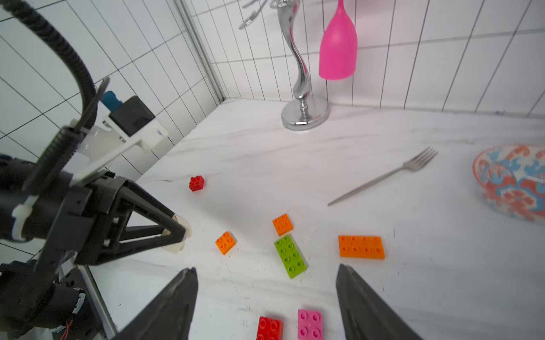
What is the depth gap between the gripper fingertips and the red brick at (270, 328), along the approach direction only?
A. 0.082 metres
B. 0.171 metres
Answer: A.
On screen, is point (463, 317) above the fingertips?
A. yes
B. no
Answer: B.
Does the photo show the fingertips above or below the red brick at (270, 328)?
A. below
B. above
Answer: B.
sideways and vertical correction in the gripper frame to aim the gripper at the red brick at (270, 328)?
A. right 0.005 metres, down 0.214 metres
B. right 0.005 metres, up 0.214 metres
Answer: A.
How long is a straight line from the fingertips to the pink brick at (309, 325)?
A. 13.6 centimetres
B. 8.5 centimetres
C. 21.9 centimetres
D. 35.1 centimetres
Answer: C.
